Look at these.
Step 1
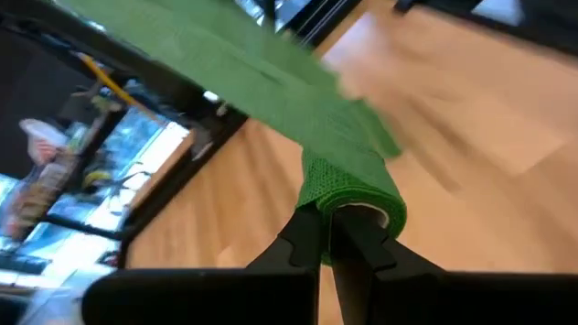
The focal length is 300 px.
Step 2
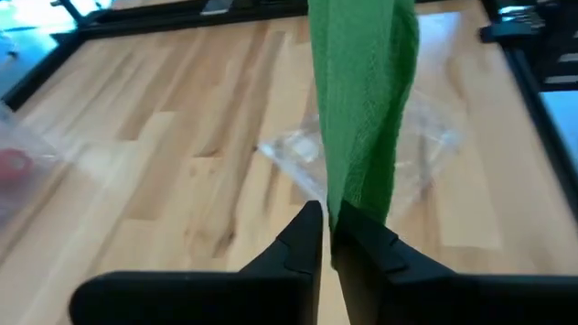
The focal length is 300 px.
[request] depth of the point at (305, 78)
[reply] 39.4 cm
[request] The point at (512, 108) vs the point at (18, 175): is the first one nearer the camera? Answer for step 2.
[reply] yes
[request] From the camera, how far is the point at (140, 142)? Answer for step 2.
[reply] 38.4 cm
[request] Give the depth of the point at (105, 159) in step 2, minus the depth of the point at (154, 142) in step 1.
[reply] -295.6 cm
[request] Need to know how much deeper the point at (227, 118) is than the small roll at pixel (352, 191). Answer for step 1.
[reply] 49.0 cm
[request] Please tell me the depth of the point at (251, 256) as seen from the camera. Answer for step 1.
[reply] 39.6 cm
